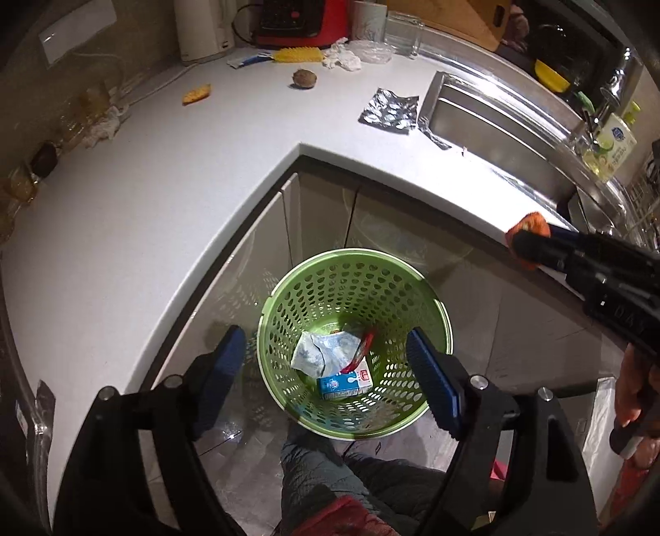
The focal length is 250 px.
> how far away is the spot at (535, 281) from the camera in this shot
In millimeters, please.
It's about 248 millimeters away.
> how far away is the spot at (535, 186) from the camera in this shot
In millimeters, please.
It's about 520 millimeters away.
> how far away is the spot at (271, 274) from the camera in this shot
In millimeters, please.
It's about 380 millimeters away.
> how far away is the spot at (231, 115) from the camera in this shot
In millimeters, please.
It's about 280 millimeters away.
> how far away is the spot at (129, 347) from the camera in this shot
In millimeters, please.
It's about 148 millimeters away.
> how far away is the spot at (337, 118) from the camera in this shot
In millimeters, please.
It's about 277 millimeters away.
